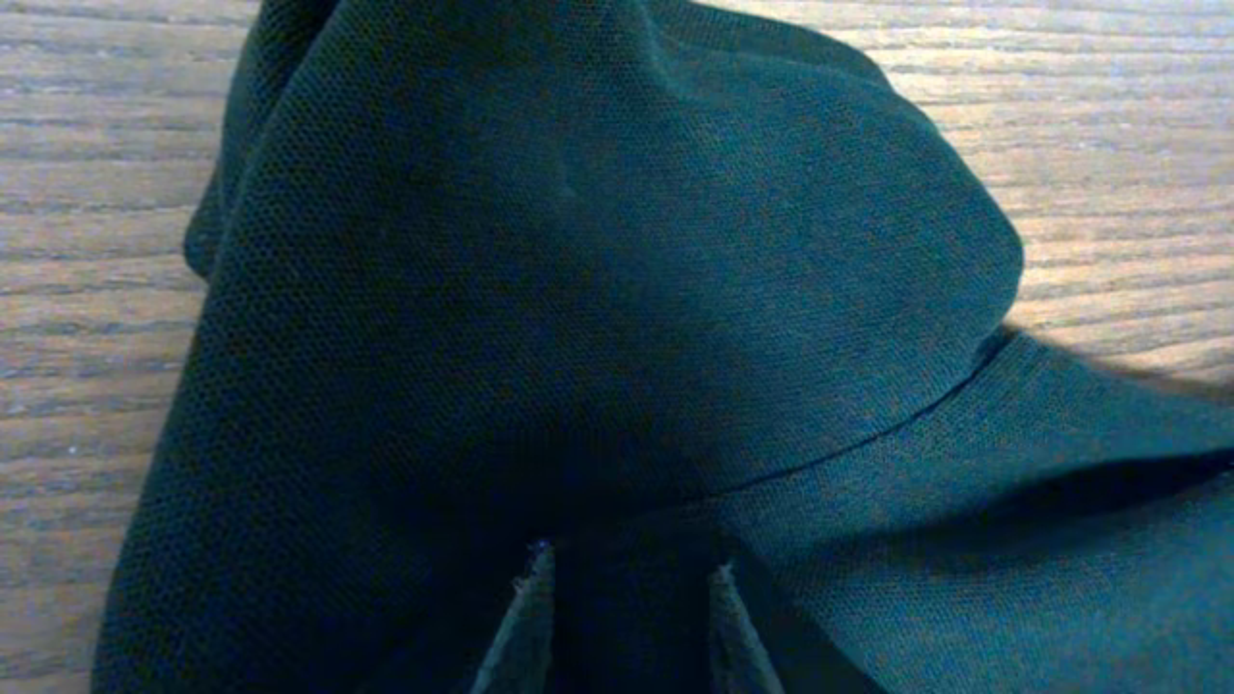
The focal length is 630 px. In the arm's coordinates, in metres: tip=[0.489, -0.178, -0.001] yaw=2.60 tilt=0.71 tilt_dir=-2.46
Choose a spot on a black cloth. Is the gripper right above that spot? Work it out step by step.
Black cloth: pixel (606, 257)
Spot straight below the gripper: (604, 563)
Gap right in the picture ≈ -0.002 m
Gap up in the picture ≈ 0.050 m
Picture right, in the arm's axes = (cos(yaw), sin(yaw)) = (cos(2.60), sin(2.60)) = (-0.857, 0.516)
Picture up, in the arm's axes = (-sin(yaw), cos(yaw)) = (-0.516, -0.857)
Move = gap right * picture right + gap up * picture up = -0.002 * (-0.857, 0.516) + 0.050 * (-0.516, -0.857) = (-0.024, -0.044) m
Target = tip + move = (0.489, -0.178) + (-0.024, -0.044) = (0.465, -0.222) m
Length of the move = sqrt((-0.024)^2 + (-0.044)^2) = 0.050 m
Lined up (within 0.02 m)? 0.050 >= 0.02, so no
